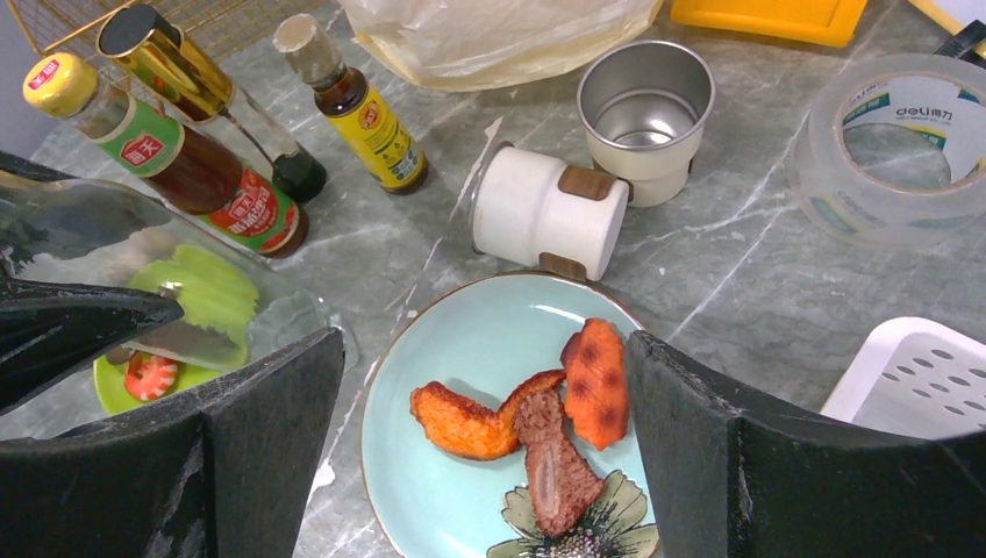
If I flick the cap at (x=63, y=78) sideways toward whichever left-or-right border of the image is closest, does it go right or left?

left

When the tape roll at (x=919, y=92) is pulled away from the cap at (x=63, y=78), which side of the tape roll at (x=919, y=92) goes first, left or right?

right

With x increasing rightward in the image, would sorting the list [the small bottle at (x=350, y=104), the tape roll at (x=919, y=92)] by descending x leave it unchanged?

no

